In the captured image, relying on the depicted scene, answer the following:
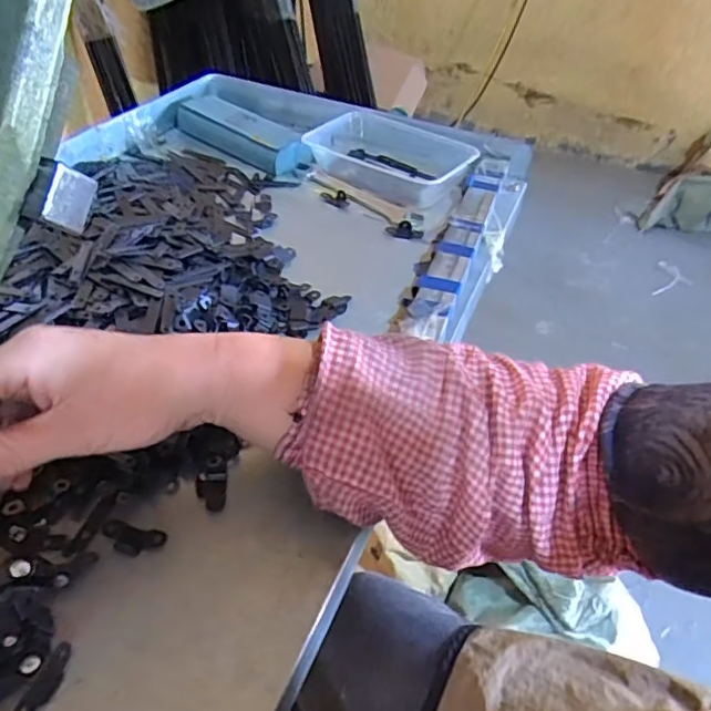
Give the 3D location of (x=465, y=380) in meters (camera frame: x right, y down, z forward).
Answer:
(0.058, 0.013, 0.330)

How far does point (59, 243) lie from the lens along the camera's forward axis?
498 mm

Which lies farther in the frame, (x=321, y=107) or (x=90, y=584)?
(x=321, y=107)

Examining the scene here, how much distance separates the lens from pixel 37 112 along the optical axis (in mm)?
196

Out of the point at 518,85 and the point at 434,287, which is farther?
the point at 518,85

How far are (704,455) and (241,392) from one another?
0.216 m

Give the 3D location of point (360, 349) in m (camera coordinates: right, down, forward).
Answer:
(0.003, -0.003, 0.329)

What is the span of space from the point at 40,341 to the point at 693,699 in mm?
519

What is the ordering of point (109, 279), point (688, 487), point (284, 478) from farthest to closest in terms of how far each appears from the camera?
point (109, 279) > point (284, 478) > point (688, 487)

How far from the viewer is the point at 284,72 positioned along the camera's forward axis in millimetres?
1605

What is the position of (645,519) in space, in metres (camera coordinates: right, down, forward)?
(0.139, 0.079, 0.301)

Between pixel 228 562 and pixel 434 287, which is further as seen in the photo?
pixel 434 287

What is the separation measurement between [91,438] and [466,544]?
197mm

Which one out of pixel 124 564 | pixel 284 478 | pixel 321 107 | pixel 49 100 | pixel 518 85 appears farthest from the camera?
pixel 518 85

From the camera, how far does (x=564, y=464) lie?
0.336m

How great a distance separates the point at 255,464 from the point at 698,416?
23.6cm

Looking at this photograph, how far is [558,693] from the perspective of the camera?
0.464 meters

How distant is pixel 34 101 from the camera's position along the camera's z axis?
7.63 inches

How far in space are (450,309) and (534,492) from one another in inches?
6.90

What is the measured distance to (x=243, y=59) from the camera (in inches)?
61.46

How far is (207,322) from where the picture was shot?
43.5 cm

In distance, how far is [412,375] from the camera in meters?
0.334
